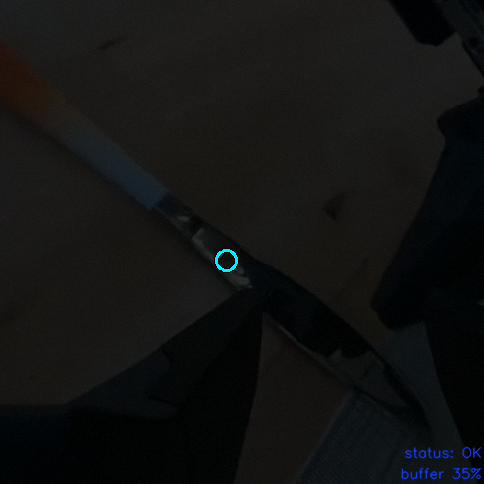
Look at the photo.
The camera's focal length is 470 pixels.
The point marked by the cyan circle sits 63 mm from the gripper's fingertips.
